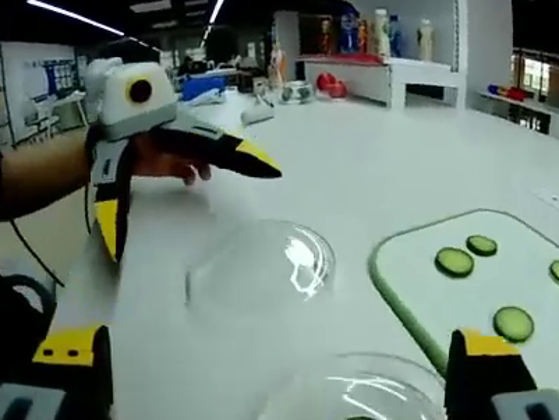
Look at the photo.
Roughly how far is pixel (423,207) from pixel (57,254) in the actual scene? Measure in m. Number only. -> 1.916
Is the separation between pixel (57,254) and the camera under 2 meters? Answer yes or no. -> yes
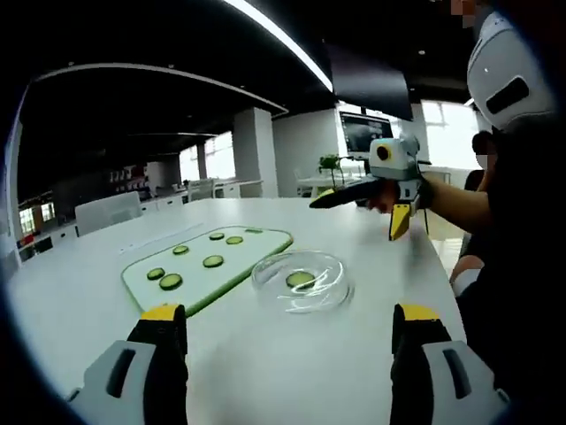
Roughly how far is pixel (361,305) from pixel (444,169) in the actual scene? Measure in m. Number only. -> 4.877
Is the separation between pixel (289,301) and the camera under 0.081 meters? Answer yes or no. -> no
